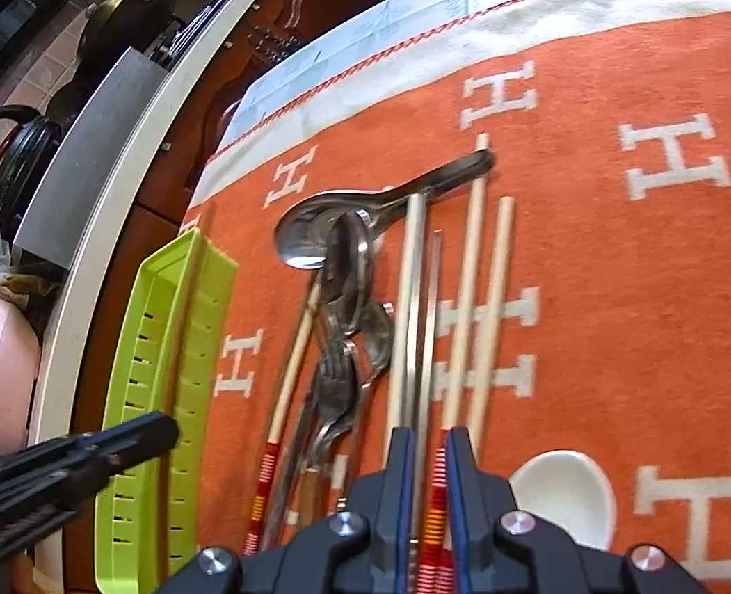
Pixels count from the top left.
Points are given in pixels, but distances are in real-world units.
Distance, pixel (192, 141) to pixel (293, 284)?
In the real scene, pixel (192, 141) and pixel (293, 284) are separated by 42.0 centimeters, point to point.
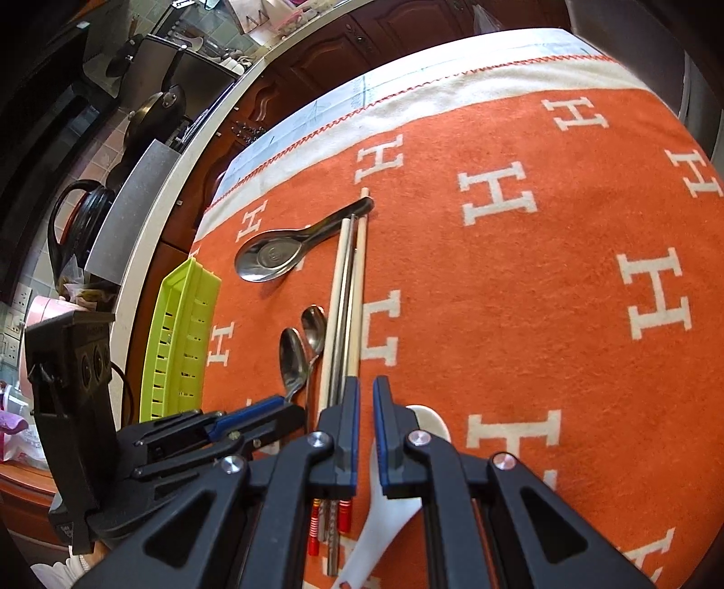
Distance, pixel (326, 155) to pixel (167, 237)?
In the real scene, pixel (326, 155) and pixel (167, 237) are separated by 38.6 centimeters, point to point.
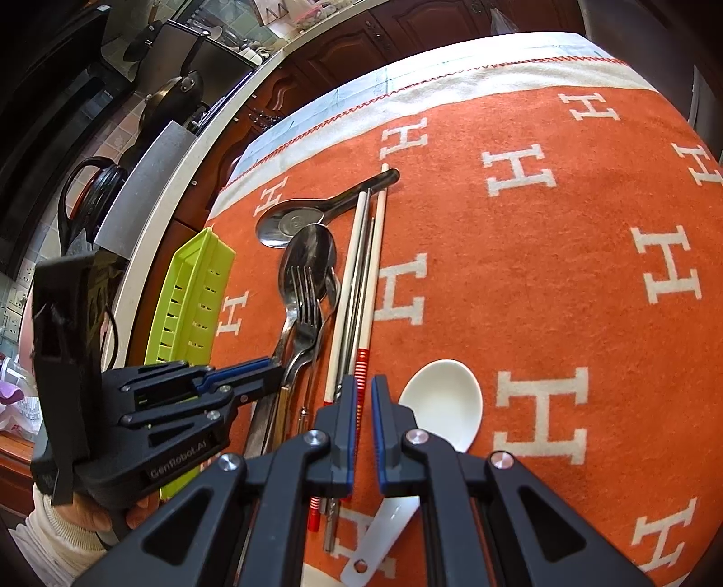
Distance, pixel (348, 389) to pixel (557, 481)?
In the real scene, pixel (348, 389) and pixel (557, 481) are separated by 10.5 centimeters, point to point.
